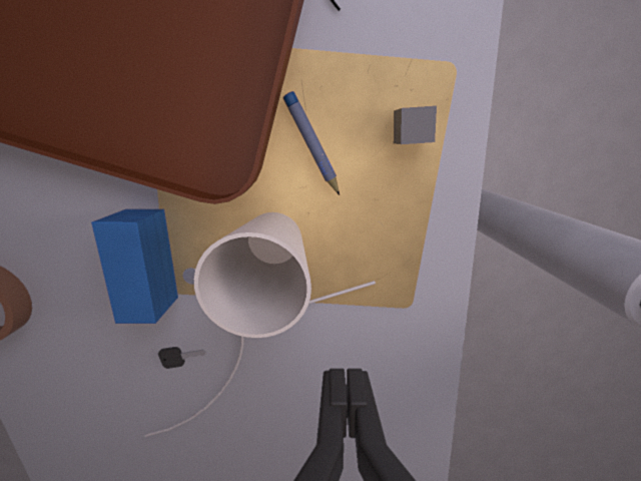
The camera sees the block near [415, 125] at a depth of 27.2 cm.
A straight line from the coin near [189, 276] to the marker near [310, 139] would be 19.9 cm long.
The estimated depth of the coin near [189, 276] from the camera is 34.8 cm.
The distance from the block near [415, 125] to the key near [176, 357] is 37.0 cm.
Of the key near [176, 357] and the marker near [310, 139], the camera is farther from the key.
The distance from the camera to the cup near [255, 278] is 30.9 cm.
